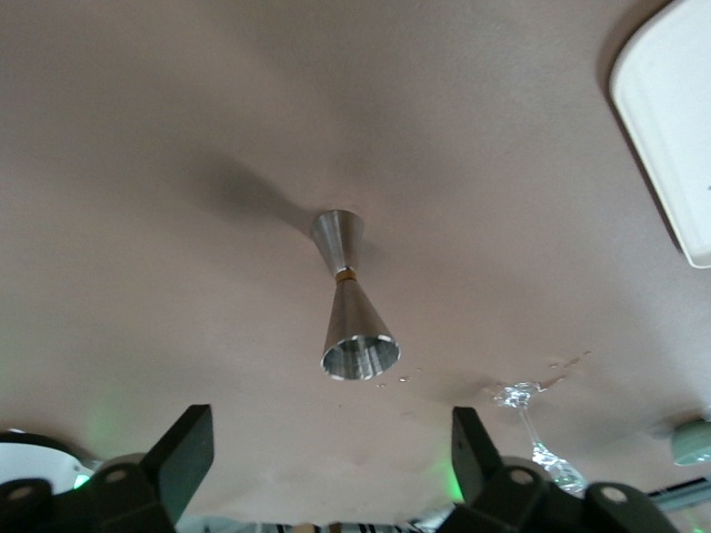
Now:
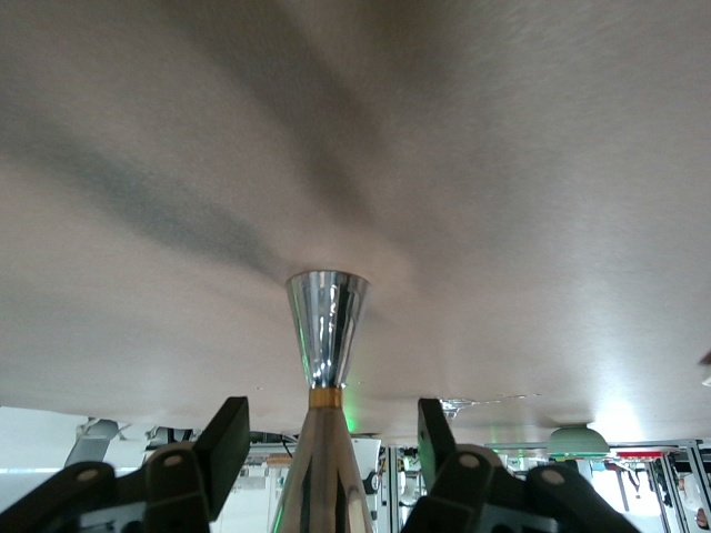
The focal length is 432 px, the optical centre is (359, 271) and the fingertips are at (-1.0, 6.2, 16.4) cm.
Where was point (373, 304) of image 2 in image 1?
[374, 242]
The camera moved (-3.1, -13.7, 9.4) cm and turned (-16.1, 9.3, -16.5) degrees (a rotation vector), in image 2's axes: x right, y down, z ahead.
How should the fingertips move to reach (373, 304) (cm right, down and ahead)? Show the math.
Same point in image 1: (374, 242)
Lens distortion: small
With the camera's turn undone = (374, 242) rotated by (16.1, -9.3, 16.5) degrees = (329, 111)
Disparity in y = 111 - 304 = -193 px
Pixels from centre = 111 - 271 = -160 px
Depth = (focal length * move down - pixels from centre * move ahead) / disparity = (432 * (-13.7) - (-160) * 9.4) / (-193) = (-5918.4 - (-1504)) / (-193) = -4414.4 / (-193) = 22.9 cm
Right of the camera = (x - centre x) * depth / focal length = (373 - 359) * 22.9 / 432 = 0.7 cm
Down from the camera = (y - centre y) * depth / focal length = (304 - 271) * 22.9 / 432 = 1.7 cm
From the fingertips = (right, down, depth) - fingertips = (0.7, 1.7, 22.9) - (-1.0, 6.2, 16.4) = (1.7, -4.5, 6.5) cm
Between the fingers? no
